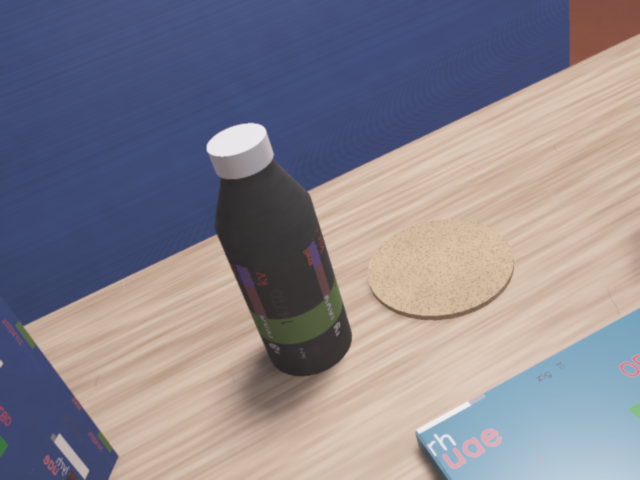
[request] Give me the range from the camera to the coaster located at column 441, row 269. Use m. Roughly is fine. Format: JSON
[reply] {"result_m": 0.42}
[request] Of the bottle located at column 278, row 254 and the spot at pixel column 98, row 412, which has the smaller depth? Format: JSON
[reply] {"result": "bottle located at column 278, row 254"}
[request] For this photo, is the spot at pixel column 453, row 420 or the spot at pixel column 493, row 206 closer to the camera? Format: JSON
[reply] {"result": "spot at pixel column 453, row 420"}
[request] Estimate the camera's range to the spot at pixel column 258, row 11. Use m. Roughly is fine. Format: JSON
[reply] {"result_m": 0.65}
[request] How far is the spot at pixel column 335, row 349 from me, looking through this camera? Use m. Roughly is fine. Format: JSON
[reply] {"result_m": 0.38}
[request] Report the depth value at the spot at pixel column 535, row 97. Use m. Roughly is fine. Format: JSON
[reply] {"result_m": 0.57}
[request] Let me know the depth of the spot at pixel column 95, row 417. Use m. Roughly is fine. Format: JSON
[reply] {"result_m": 0.39}
